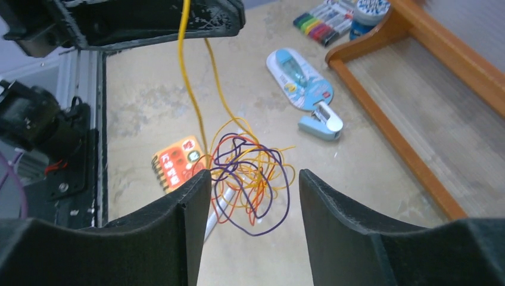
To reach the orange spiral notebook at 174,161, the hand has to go left.
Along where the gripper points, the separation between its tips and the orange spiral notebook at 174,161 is 17 cm.
